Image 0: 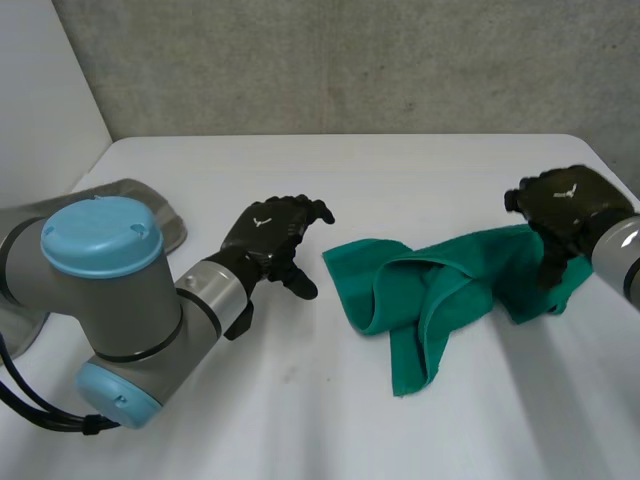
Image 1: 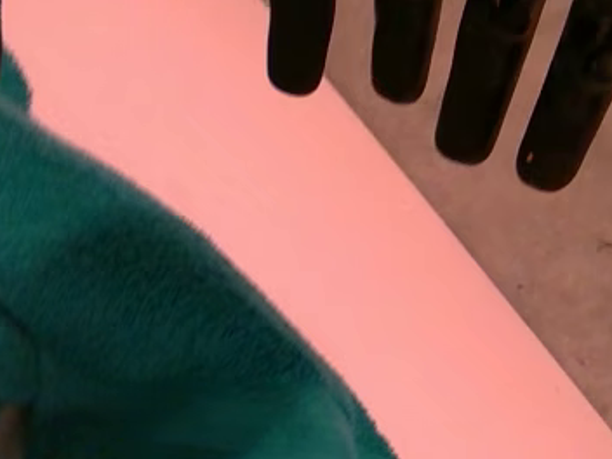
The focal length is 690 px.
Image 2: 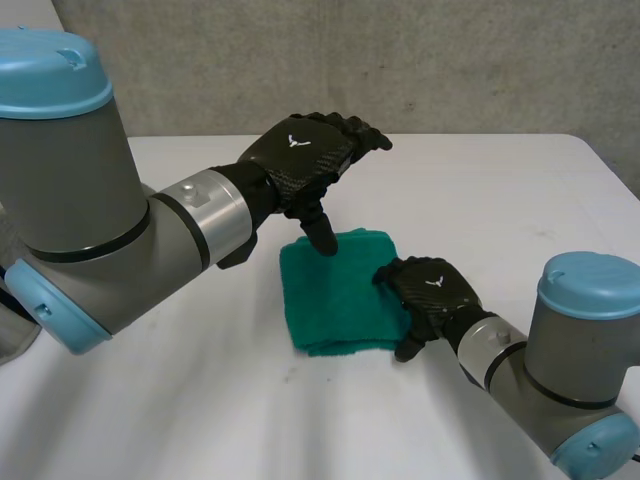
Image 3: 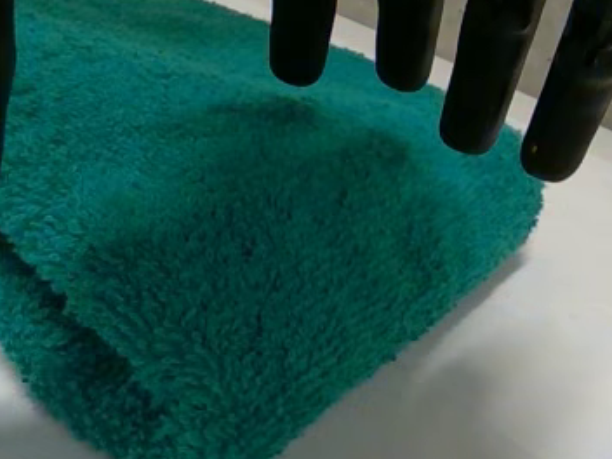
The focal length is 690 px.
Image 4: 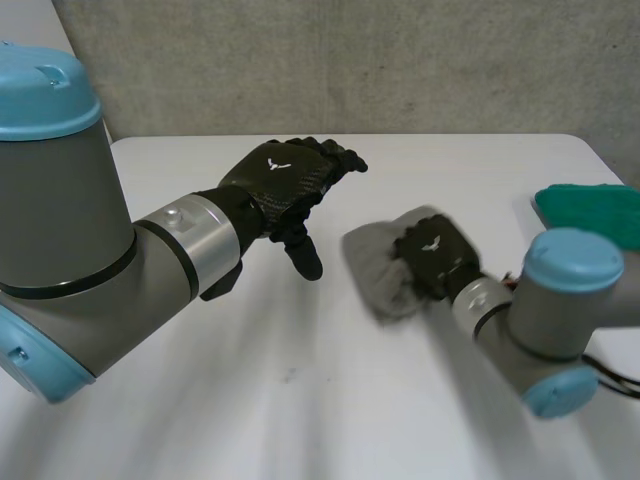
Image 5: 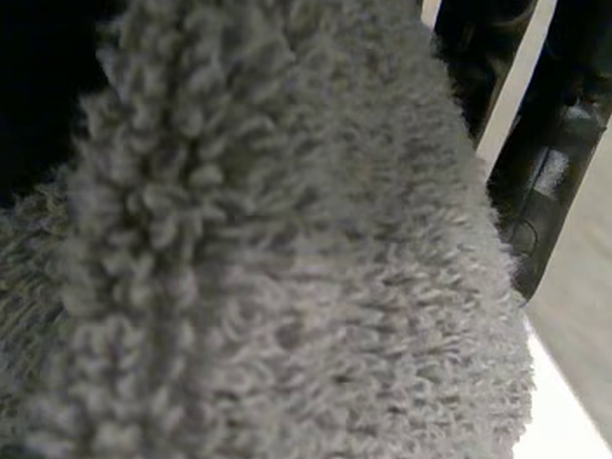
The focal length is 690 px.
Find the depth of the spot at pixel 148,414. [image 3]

About 12.4cm.

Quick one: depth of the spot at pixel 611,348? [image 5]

About 57.7cm.

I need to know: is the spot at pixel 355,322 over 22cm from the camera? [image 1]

Yes.

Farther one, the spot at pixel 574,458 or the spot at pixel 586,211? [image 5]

The spot at pixel 586,211.

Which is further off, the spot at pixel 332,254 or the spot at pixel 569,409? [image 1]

The spot at pixel 569,409.

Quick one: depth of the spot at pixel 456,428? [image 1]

About 46.1cm.

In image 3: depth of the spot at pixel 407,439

About 15.8cm.

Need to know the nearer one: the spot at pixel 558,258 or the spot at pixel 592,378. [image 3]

The spot at pixel 592,378.

